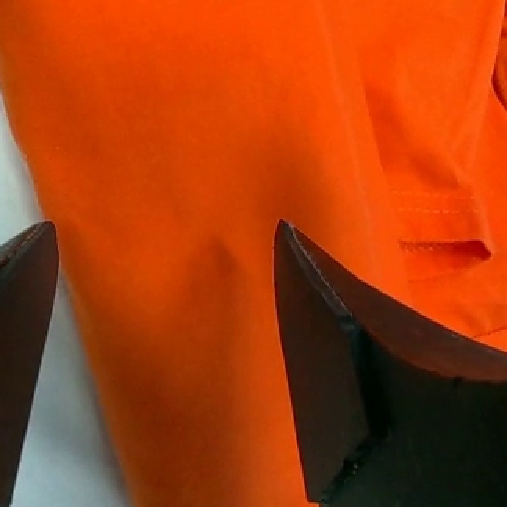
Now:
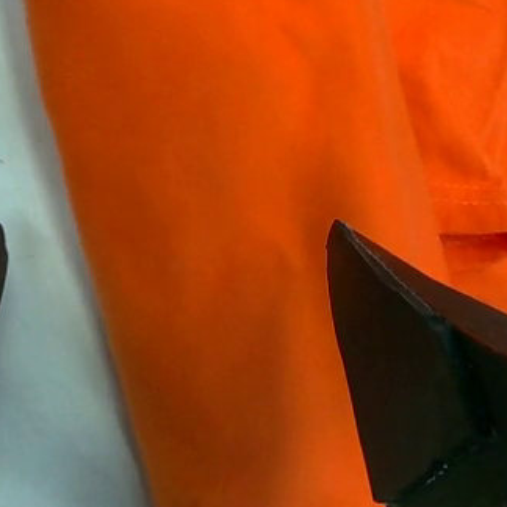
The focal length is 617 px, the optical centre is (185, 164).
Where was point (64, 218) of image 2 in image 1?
hidden
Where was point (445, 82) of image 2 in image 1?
[413, 94]
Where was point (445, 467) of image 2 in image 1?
on the gripper
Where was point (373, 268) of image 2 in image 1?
on the gripper
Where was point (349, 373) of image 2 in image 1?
on the gripper
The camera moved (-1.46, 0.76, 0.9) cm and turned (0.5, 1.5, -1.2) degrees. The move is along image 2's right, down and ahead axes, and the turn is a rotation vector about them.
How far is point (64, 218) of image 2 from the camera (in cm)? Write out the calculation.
Match in image 1: hidden, so can't triangulate
Estimated depth ≈ 18.5 cm
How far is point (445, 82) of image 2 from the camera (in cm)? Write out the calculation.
Match in image 1: (413, 94)
Lens distortion: small
Without the rotation = (413, 94) rotated by (-0.5, -1.5, 1.2) degrees = (396, 105)
Parallax in x = 396 − 445 = -49 px
Pixels from centre = 396 − 185 = 211 px
Depth = (focal length × move right − pixels from centre × move ahead) / parallax = (617 × (-1.46) − 211 × 0.9) / (-49) = (-900.82 − 189.9) / (-49) = -1090.72 / (-49) = 22.3 cm
